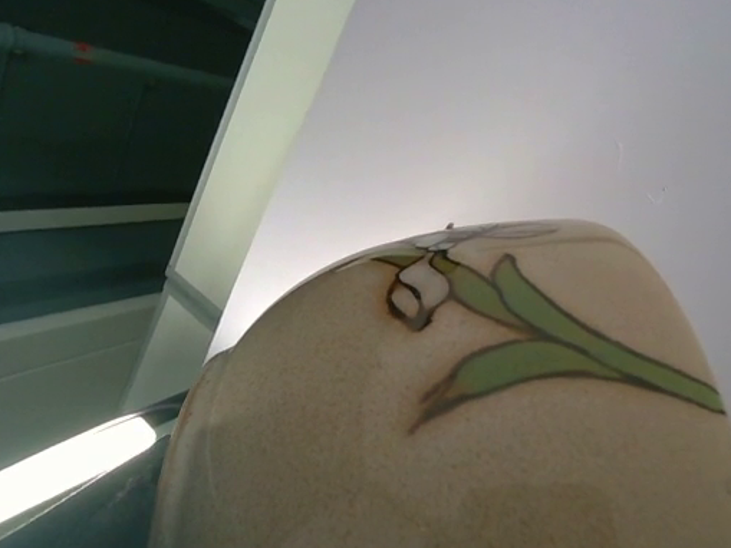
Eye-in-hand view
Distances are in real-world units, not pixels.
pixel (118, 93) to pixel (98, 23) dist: 45.5 cm
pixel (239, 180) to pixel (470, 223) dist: 60.6 cm
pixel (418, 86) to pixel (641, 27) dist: 26.4 cm
